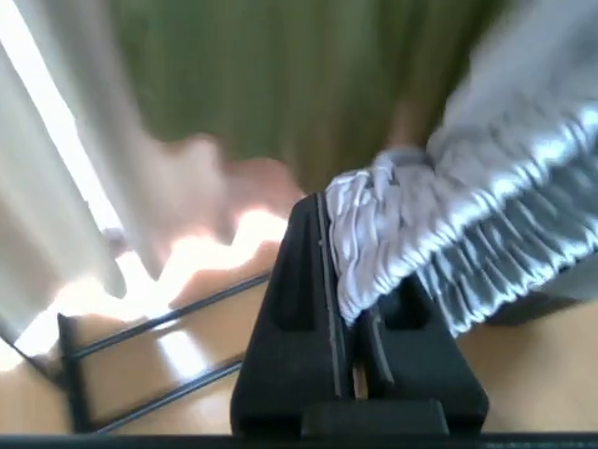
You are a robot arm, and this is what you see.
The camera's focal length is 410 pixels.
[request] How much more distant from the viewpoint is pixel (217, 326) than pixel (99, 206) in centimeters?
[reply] 18.3 cm.
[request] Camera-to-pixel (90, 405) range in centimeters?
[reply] 74.3 cm.
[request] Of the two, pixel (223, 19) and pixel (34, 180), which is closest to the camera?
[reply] Pixel (223, 19).
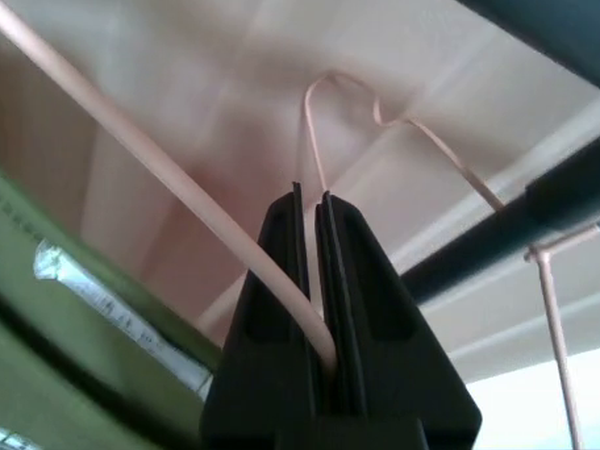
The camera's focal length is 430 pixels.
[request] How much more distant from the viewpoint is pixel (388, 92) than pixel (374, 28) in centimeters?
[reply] 5.5 cm.
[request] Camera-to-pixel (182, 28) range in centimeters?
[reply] 34.0 cm.
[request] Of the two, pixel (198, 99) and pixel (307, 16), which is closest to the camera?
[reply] Pixel (307, 16).
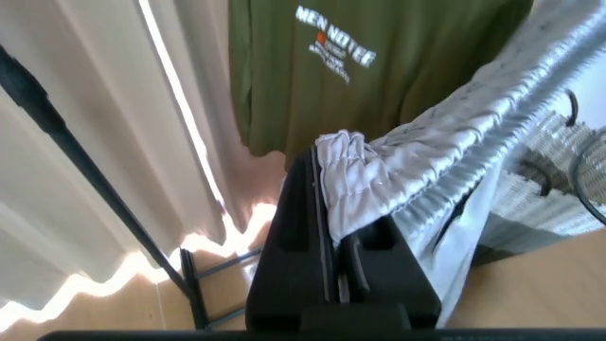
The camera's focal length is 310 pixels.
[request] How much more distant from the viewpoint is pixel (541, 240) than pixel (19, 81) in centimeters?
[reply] 41.8 cm.
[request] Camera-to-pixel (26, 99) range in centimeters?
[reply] 35.5 cm.
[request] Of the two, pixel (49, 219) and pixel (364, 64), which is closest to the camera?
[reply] Pixel (364, 64).
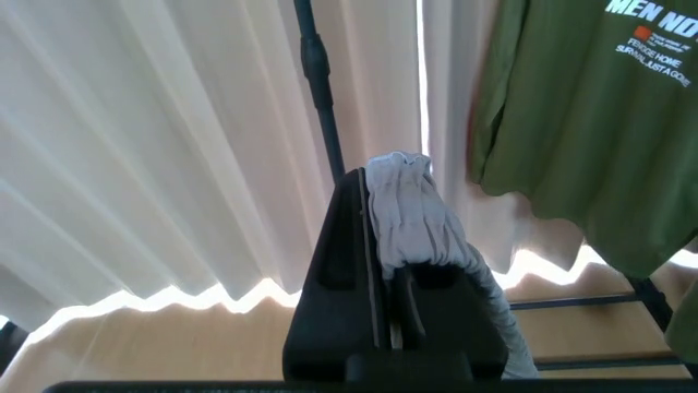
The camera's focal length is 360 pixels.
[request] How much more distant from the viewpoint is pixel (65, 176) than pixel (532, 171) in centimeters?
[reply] 13.9 cm.
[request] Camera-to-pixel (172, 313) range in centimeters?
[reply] 115.4 cm.
